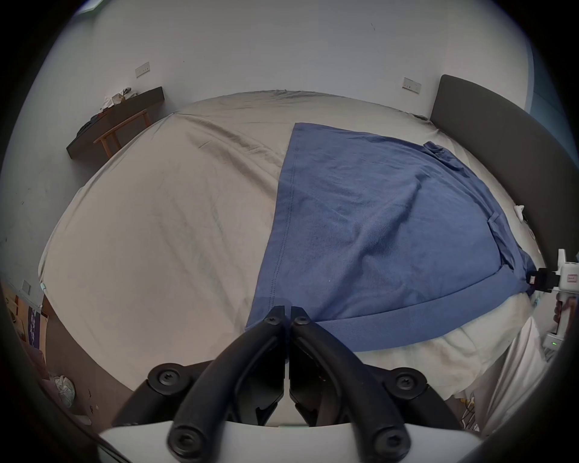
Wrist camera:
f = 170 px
Estimate how far from the lens the surface at (338, 295) is.
=> 15.3cm
In this picture, how far from the camera is the surface at (324, 299)?
=> 15.0cm
How far is the surface at (285, 168) from me, looking through this camera?
=> 26.9cm
Guess how far the surface at (222, 123) is from the lens.
=> 46.1cm
Guess how far the surface at (302, 323) is from the lens.
=> 8.1cm
If I drew a straight line from the surface at (222, 123) to the surface at (216, 319), how long would it be?
=> 56.5cm
Taking the surface at (274, 338) as the closer one, how much farther is the surface at (216, 319)?
=> 6.4cm
